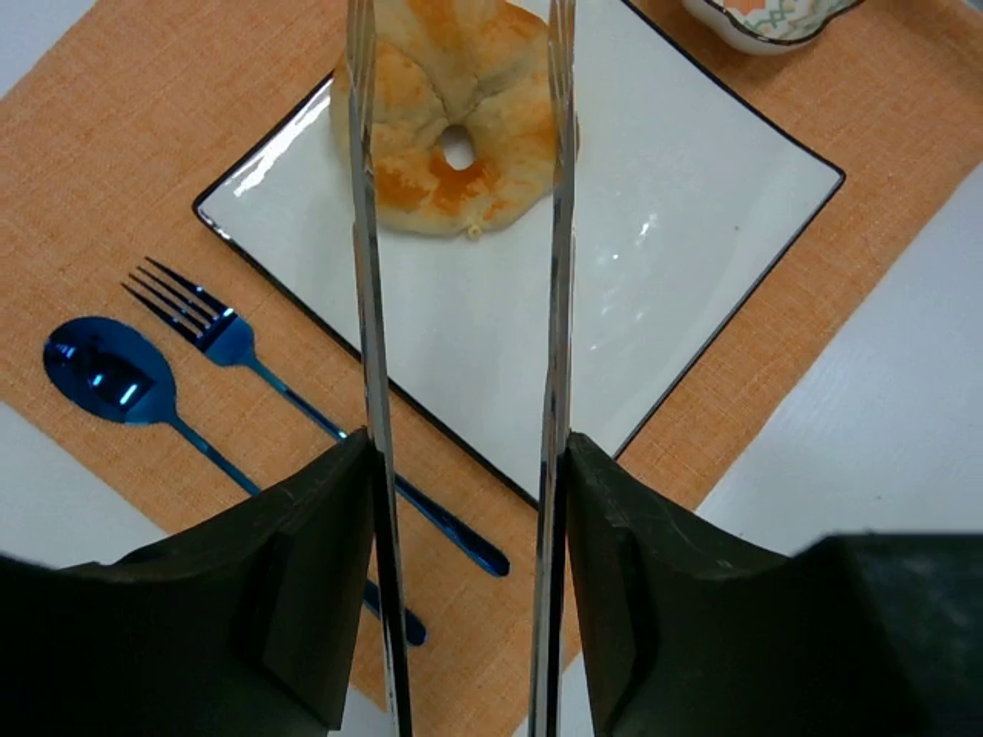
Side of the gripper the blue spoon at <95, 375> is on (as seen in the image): left
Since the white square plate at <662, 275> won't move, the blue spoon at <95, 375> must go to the right in the image to meet it.
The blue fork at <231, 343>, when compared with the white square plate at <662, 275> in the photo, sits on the left.
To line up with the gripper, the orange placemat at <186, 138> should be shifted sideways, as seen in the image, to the right.
